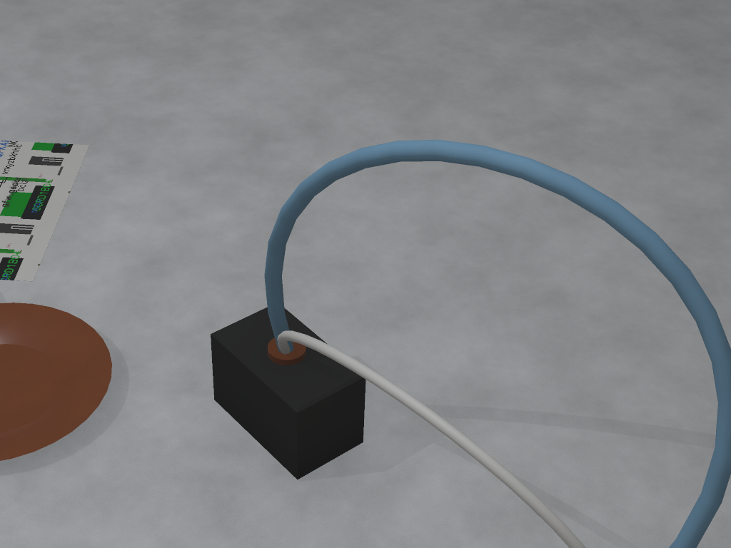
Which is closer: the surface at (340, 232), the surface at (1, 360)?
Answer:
The surface at (1, 360).
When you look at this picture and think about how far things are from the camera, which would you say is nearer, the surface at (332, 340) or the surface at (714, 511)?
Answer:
The surface at (714, 511).
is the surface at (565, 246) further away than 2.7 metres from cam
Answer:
No.
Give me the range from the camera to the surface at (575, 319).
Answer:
Approx. 1.027 metres.
